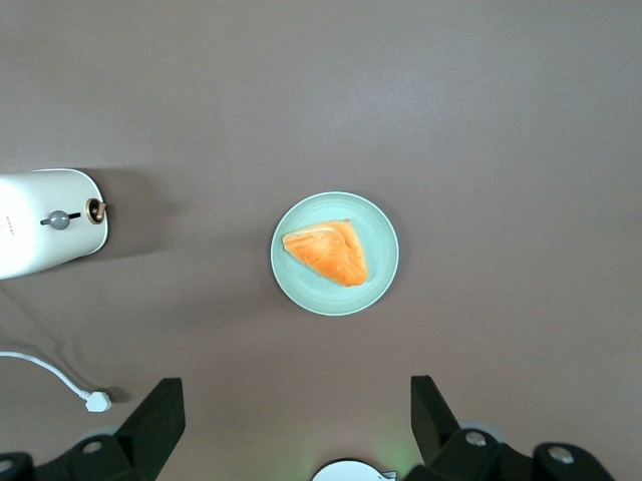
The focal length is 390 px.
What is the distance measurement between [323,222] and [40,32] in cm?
50.1

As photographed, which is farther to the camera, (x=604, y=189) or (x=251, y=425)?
(x=251, y=425)

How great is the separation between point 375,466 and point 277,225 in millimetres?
482

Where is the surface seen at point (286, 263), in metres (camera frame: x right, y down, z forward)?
(-0.062, 0.035, 0.617)

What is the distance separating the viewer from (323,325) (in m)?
0.652

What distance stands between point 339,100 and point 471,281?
1.176 ft

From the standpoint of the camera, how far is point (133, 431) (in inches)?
4.12

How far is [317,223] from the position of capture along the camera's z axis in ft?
1.987

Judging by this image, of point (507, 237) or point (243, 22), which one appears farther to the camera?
point (507, 237)

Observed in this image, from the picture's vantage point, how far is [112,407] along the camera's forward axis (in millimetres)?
686

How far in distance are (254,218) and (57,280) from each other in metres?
0.349

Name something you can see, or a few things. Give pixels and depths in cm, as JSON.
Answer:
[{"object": "toaster", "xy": [45, 220], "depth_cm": 47.1}]

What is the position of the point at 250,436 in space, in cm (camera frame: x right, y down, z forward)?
(-13.6, 35.5, 69.6)

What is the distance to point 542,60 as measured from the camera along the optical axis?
56.7cm

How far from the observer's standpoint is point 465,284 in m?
0.636

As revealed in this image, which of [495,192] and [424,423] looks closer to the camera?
[424,423]

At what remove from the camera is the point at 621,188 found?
604mm

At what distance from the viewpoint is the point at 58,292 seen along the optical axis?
64.2 centimetres
